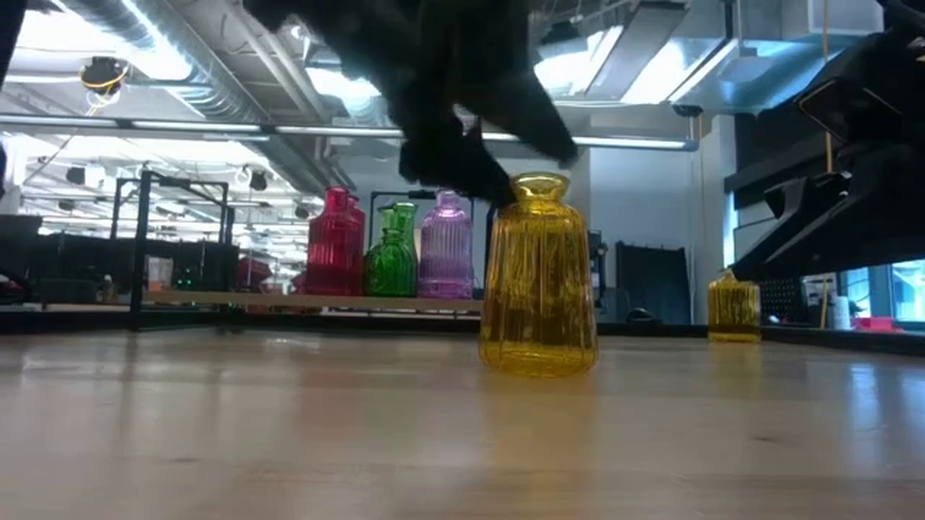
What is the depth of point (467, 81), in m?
0.226
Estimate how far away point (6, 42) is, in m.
0.385
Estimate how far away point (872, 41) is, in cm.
24.4
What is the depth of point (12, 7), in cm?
38.3
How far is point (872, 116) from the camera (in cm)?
26.2
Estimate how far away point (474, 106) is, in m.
0.236
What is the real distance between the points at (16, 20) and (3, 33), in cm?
1.5
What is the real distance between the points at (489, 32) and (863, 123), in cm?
22.5
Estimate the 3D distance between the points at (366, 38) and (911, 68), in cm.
27.9
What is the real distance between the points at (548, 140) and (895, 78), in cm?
18.0
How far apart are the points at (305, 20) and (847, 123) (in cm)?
33.1
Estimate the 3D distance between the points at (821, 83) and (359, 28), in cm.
26.3
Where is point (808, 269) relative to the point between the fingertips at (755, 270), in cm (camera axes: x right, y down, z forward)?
1.3, -0.1, -2.4
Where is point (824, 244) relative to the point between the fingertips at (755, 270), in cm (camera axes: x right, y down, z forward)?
1.9, -1.4, -2.8
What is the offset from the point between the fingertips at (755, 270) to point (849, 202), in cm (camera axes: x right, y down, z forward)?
2.8, -3.5, -3.2
